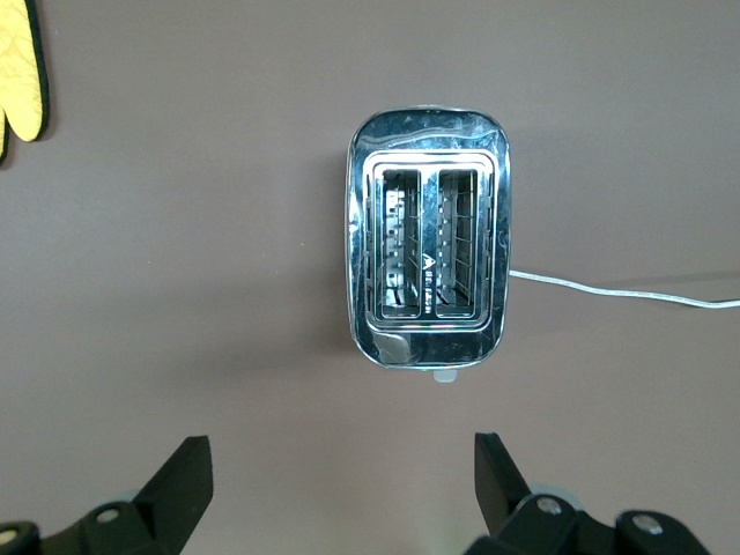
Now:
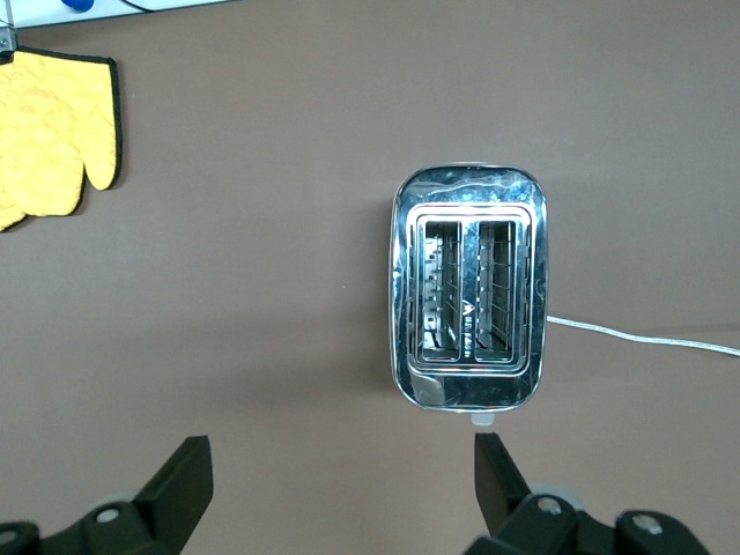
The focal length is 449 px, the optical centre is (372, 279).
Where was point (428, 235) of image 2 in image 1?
[388, 187]
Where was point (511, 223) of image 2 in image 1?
[473, 172]
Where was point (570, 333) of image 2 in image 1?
[533, 287]
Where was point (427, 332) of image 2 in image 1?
[389, 289]
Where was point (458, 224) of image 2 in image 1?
[418, 174]
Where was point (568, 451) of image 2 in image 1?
[530, 404]
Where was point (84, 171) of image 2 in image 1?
[6, 120]
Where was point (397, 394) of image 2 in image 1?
[359, 354]
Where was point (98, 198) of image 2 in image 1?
[26, 150]
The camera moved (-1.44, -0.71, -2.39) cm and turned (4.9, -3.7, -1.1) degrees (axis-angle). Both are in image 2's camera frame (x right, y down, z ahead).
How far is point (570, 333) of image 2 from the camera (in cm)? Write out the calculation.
Same point in image 1: (533, 287)
Lens distortion: small
With the camera's turn undone = (533, 287) rotated by (-4.9, 3.7, 1.1) degrees = (567, 330)
Disparity in x = 567 − 570 = -3 px, too small to triangulate
Estimated depth ≈ 60.9 cm
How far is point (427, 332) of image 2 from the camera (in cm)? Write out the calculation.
Same point in image 1: (389, 289)
Lens distortion: small
With the camera's turn undone = (389, 289) rotated by (-4.9, 3.7, 1.1) degrees = (418, 328)
Disparity in x = 418 − 427 = -9 px, too small to triangulate
Estimated depth ≈ 50.8 cm
